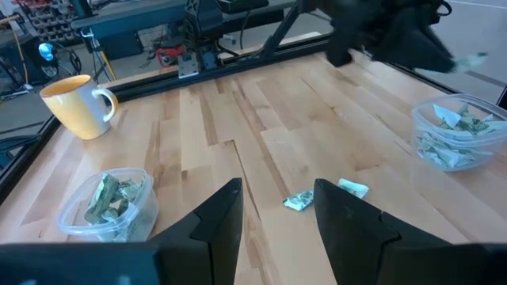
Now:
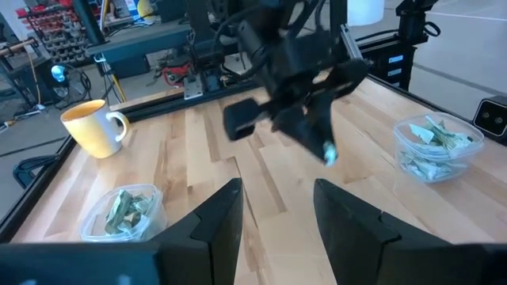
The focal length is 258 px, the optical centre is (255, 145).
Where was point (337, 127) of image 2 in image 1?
[345, 110]
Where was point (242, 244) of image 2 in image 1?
[242, 236]
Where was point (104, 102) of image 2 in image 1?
[89, 77]
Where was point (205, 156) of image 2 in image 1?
[201, 138]
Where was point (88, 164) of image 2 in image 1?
[73, 145]
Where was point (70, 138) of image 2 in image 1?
[53, 117]
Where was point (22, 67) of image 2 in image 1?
[7, 44]
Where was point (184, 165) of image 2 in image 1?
[179, 148]
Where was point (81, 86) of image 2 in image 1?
[71, 66]
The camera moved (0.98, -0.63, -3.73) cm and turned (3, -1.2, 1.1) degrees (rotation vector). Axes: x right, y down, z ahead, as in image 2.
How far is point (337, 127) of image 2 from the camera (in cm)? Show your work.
In image 1: (345, 110)
Lens distortion: small
Corrected for the turn = (345, 110) rotated by (-3, 1.2, -1.1) degrees = (350, 122)
Parallax in x = 350 − 337 = 13 px
Pixels from centre = 350 − 255 = 95 px
Depth = (focal length × move right − pixels from centre × move ahead) / parallax = (258 × 0.98 − 95 × (-3.73)) / 13 = (252.84 − (-354.35)) / 13 = 607.19 / 13 = 46.7 cm
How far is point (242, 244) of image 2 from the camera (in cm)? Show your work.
In image 1: (242, 236)
Lens distortion: small
Corrected for the turn = (242, 236) rotated by (-3, 1.2, -1.1) degrees = (249, 252)
Parallax in y = 252 − 244 = 8 px, too small to triangulate
Estimated depth ≈ 30.6 cm
